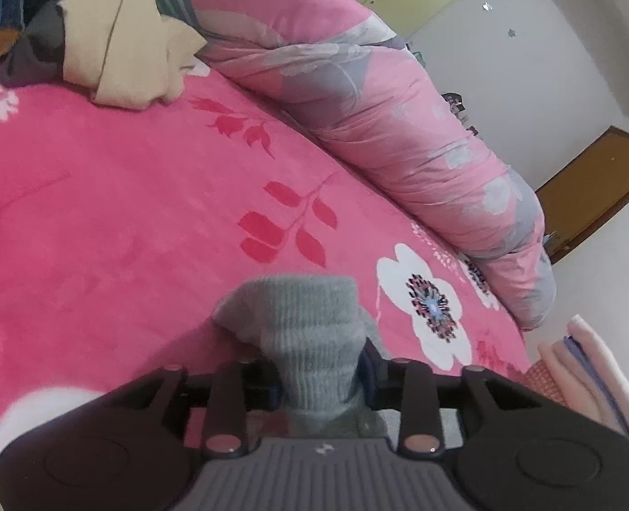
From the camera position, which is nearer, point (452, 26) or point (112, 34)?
point (112, 34)

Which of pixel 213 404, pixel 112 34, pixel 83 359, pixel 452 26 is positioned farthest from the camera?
pixel 452 26

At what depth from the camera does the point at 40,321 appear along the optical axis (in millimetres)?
129

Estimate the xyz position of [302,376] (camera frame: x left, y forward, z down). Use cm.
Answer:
(0.4, 10.5, 3.9)

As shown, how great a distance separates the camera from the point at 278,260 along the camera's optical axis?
0.315 meters

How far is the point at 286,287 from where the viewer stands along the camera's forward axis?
0.372 feet

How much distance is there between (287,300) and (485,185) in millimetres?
698

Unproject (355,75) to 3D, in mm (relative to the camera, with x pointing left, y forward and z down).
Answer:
(-65, 489, -293)

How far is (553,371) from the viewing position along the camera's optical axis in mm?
506

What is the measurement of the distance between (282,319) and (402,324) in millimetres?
325

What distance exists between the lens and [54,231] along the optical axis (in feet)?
0.530

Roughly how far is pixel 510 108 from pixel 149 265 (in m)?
2.756

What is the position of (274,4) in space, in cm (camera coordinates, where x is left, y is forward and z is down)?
(6.5, 41.5, -39.1)

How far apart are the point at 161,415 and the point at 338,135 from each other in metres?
0.564

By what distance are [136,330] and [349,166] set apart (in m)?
0.538

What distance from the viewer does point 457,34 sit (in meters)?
1.931

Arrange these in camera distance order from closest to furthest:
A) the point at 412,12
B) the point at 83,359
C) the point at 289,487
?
the point at 289,487
the point at 83,359
the point at 412,12

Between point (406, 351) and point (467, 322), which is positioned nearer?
point (406, 351)

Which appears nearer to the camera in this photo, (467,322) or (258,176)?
(258,176)

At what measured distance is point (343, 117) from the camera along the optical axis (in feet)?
1.769

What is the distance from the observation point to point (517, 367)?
678mm

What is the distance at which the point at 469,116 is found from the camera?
2235 mm

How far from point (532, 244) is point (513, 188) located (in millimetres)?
215
